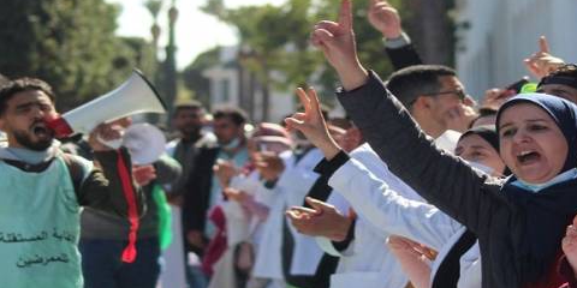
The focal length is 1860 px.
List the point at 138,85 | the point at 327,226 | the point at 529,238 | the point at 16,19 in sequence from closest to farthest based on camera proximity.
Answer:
the point at 529,238, the point at 327,226, the point at 138,85, the point at 16,19

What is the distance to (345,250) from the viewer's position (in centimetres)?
972

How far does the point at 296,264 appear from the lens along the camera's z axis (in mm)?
12852

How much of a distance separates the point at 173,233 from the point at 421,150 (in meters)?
12.3

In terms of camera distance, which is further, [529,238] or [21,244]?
[21,244]

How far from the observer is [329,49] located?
19.6 ft

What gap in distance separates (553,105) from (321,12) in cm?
6921

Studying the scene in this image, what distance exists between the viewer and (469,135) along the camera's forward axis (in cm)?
771

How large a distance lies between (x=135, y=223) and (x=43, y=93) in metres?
1.15

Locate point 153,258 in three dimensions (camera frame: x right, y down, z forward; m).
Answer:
(-0.89, 0.76, 12.34)

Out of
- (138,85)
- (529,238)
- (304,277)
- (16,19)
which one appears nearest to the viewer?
(529,238)

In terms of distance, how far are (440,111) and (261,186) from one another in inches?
251

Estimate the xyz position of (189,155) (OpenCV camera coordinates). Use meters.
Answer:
(-0.92, 0.11, 17.47)

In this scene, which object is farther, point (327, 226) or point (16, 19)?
point (16, 19)

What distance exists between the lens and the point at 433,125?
8.88m

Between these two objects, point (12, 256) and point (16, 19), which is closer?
point (12, 256)

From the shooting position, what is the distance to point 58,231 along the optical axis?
335 inches

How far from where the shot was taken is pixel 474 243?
6.38 m

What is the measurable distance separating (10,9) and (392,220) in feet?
193

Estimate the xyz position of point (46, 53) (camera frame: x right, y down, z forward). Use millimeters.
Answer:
(-8434, -3165, 65754)

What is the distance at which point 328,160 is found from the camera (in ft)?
24.0

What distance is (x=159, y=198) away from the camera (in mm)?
12821

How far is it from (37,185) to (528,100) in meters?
3.21
